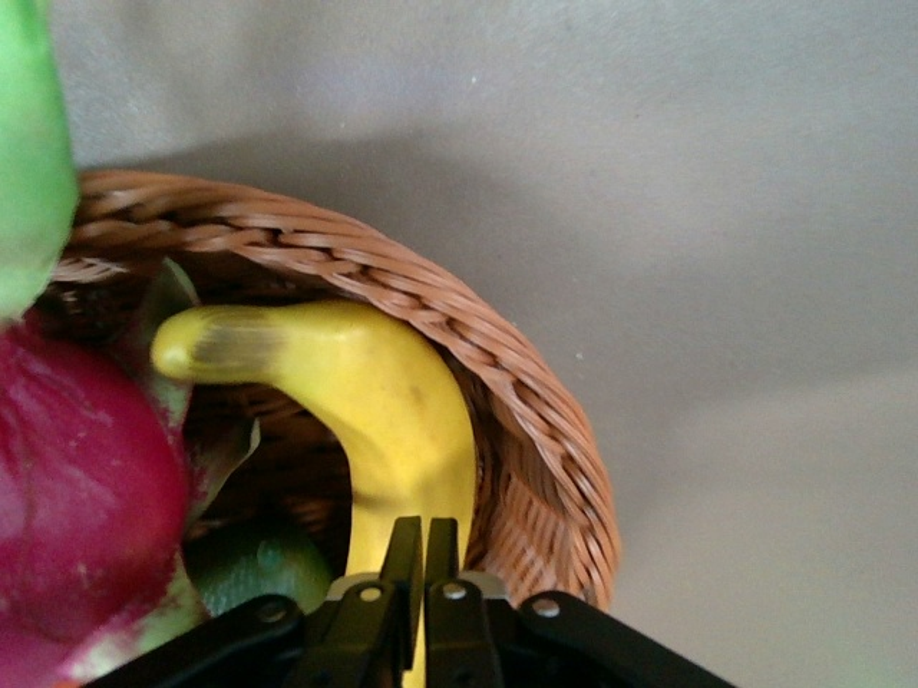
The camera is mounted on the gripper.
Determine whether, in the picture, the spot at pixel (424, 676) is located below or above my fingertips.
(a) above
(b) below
b
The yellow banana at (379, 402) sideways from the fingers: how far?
left: 1.1 cm
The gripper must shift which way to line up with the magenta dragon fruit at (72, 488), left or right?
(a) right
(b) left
b
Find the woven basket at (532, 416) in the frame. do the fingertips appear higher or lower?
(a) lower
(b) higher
a
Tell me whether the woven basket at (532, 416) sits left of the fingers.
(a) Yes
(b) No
b
